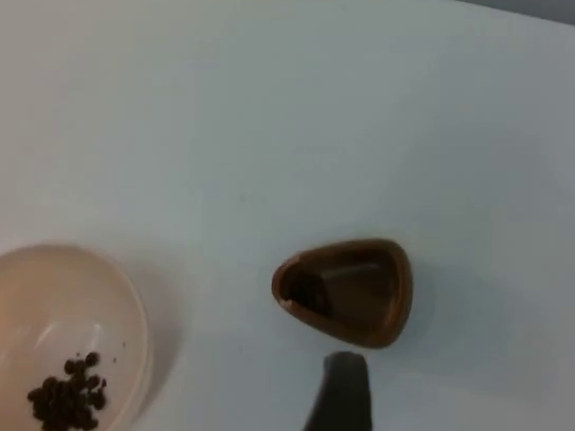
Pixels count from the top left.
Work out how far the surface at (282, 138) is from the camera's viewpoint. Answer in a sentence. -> The camera is separated from the surface at (282, 138) by 0.513 m.
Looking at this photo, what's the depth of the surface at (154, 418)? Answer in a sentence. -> The surface at (154, 418) is at a depth of 0.435 m.
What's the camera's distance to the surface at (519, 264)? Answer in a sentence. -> The camera sees the surface at (519, 264) at a depth of 0.441 m.
